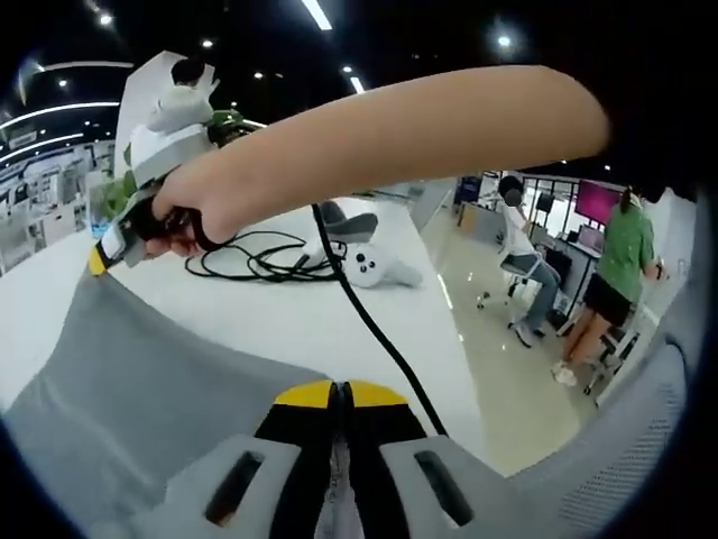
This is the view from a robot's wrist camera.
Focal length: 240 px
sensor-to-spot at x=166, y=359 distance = 6.8 inches.
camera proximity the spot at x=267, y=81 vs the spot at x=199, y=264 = The spot at x=199, y=264.
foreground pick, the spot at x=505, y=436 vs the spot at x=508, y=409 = The spot at x=505, y=436.
